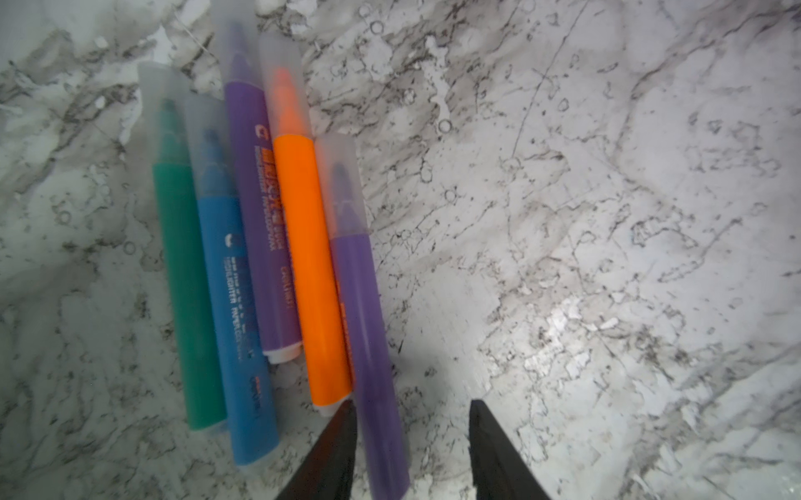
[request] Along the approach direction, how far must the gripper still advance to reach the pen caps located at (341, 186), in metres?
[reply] 0.05m
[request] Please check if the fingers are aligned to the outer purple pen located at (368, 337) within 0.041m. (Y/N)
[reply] Y
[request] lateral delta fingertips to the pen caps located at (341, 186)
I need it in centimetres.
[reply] 3cm left
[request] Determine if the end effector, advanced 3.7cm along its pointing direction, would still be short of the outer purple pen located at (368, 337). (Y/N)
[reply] N
